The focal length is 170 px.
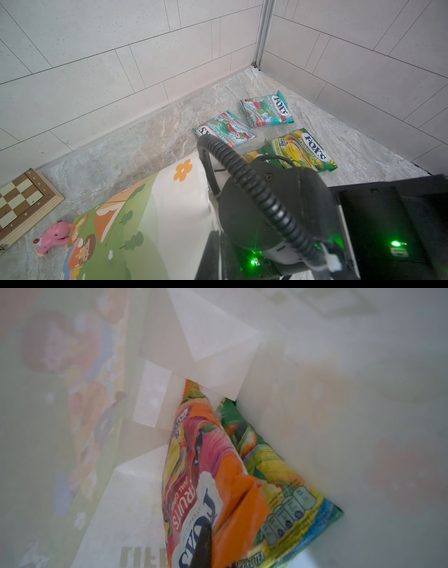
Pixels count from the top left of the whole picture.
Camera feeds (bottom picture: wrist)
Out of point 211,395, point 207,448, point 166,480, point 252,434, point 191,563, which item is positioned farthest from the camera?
point 211,395

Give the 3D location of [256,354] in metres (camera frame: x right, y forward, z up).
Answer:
(0.032, 0.174, 0.068)

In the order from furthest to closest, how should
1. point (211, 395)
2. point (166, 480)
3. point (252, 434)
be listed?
point (211, 395), point (252, 434), point (166, 480)

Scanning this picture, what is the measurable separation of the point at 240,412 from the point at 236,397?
0.78 inches

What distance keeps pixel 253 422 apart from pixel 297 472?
6.1 cm

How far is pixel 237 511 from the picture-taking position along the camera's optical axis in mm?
77

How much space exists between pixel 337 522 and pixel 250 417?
10.7cm

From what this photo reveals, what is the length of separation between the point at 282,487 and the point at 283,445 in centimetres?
4.5

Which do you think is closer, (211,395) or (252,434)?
(252,434)

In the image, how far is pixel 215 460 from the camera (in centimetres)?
9.7

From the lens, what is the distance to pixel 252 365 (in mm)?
179

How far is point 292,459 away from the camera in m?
0.148

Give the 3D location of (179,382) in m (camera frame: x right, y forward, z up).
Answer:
(-0.052, 0.189, 0.048)

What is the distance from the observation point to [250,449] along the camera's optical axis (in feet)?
0.490

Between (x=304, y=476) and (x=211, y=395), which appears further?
(x=211, y=395)

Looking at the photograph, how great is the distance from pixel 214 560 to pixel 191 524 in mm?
34

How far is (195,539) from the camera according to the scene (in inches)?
3.48

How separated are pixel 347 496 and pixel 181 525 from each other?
0.373 ft

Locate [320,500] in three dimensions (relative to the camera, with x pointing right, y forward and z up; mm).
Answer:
(64, 114, -45)

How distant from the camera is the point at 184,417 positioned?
0.476 ft

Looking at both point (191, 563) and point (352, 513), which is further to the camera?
point (352, 513)

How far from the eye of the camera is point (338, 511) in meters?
0.118

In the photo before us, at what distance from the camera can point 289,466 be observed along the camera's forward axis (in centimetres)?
14.8
